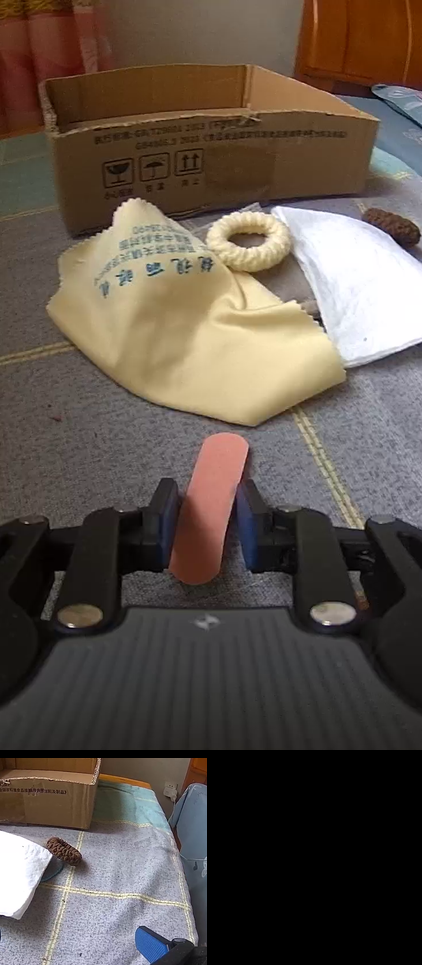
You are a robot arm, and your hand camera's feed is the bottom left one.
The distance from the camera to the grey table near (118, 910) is 21.7 centimeters.
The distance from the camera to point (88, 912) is 21.3 centimeters.
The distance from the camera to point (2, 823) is 30.3 centimeters.
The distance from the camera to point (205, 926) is 63.7 centimeters.
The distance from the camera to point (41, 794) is 26.9 centimeters.
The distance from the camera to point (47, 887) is 22.8 centimeters.
